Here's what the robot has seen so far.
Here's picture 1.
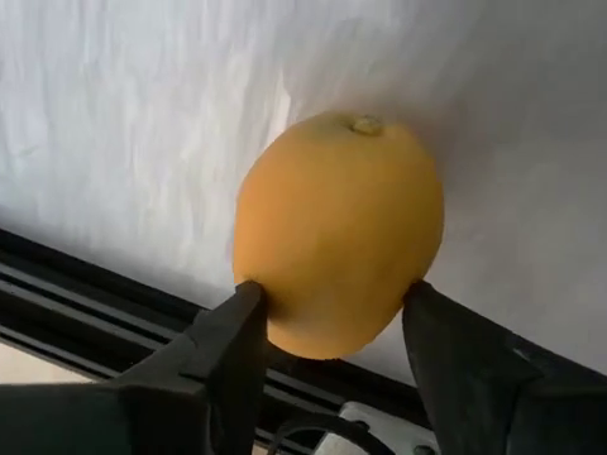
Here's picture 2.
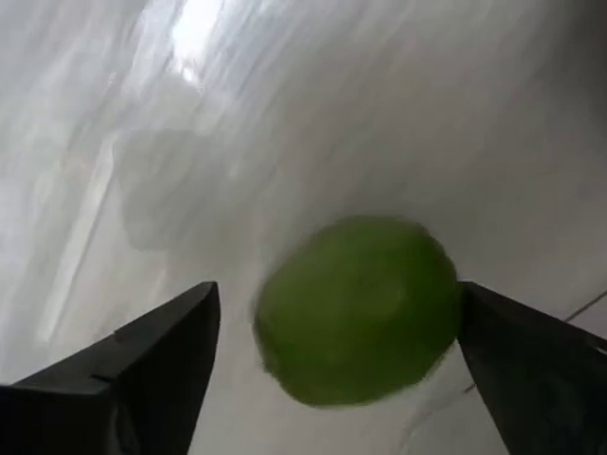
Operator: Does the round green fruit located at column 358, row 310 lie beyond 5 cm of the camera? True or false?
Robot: true
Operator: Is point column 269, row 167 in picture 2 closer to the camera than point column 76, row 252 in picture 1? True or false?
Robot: true
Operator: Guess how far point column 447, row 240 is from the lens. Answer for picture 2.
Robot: ~13.3 cm
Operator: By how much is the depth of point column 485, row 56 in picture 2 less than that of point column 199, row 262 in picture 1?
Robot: 7.6 cm
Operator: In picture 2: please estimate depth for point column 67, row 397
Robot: ~4.8 cm
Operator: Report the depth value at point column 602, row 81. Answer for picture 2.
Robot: ~11.9 cm
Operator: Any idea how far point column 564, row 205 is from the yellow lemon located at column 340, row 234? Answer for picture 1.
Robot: ~9.0 cm
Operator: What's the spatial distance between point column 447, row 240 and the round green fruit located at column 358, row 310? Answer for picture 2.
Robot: ~4.6 cm
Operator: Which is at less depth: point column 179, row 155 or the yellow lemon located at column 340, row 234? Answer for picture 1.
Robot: the yellow lemon located at column 340, row 234
